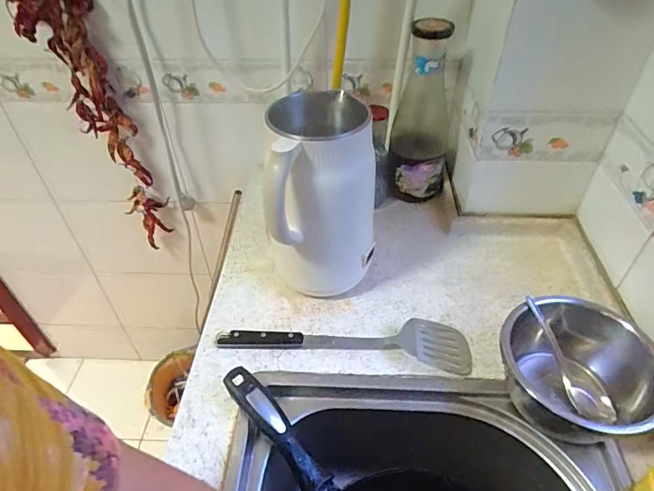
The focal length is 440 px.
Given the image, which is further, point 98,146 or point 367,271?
point 98,146

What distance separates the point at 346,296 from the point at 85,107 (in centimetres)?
57.4

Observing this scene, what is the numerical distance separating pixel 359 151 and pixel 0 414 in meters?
0.42

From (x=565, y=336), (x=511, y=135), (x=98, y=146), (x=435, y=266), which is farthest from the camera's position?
(x=98, y=146)

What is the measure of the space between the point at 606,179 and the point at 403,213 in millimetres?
323

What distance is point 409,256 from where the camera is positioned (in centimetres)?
75.9

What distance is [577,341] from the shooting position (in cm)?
55.8

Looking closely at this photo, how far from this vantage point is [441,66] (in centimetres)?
70.2

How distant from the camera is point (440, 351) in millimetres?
599

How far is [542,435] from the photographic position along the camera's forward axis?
0.53 metres

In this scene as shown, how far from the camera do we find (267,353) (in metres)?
0.61

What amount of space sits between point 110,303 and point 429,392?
105.7cm

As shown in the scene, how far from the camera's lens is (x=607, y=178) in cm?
66.3

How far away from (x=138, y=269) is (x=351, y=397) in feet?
2.69

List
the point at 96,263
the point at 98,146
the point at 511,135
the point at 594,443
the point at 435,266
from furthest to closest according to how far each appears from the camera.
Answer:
1. the point at 96,263
2. the point at 98,146
3. the point at 435,266
4. the point at 511,135
5. the point at 594,443

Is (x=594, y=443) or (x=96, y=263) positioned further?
(x=96, y=263)

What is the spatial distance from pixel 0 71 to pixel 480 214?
88.6cm

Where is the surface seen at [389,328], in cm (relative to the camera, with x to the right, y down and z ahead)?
(9.1, 12.0, 64.3)

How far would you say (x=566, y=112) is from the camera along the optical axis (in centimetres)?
64.5

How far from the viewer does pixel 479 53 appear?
74.5 cm

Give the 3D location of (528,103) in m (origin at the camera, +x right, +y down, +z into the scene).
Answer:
(0.290, -0.204, 0.637)

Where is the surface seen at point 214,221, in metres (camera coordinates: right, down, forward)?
(-0.267, -0.056, 1.052)

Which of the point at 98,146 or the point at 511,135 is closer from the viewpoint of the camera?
the point at 511,135
